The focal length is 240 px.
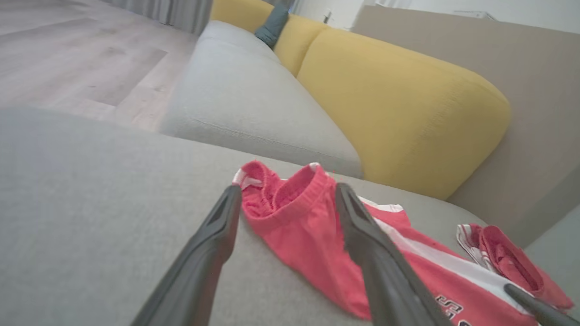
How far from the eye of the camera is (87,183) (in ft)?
0.744

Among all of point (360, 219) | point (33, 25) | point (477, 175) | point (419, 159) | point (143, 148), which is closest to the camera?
point (360, 219)

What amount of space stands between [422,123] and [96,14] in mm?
2913

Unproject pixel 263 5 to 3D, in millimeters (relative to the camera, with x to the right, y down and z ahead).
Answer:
(-271, -1600, 2428)

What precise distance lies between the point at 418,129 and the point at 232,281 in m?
0.629

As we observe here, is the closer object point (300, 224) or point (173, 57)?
point (300, 224)

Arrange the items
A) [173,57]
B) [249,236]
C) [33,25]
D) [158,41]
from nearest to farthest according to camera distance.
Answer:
[249,236], [33,25], [173,57], [158,41]

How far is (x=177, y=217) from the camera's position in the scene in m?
0.233

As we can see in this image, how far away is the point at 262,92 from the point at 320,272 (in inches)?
25.38

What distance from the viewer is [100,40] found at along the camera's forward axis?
162.4 centimetres

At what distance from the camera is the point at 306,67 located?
1.452 m

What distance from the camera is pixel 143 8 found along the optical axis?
112.44 inches

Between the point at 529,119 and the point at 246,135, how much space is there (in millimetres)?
811

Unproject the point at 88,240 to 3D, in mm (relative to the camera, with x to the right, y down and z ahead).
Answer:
(-163, 62, 181)

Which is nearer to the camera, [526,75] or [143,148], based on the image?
[143,148]

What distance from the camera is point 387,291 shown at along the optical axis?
0.197 feet

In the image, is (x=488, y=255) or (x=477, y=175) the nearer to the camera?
(x=488, y=255)

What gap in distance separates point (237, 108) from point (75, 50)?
143.1cm

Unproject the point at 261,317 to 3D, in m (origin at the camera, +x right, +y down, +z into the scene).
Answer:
(-0.023, 0.125, 0.185)

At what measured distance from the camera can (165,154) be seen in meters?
0.315

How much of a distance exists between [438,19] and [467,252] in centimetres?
107.8

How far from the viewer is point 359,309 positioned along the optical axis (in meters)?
0.215

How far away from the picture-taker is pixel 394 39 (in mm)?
1289
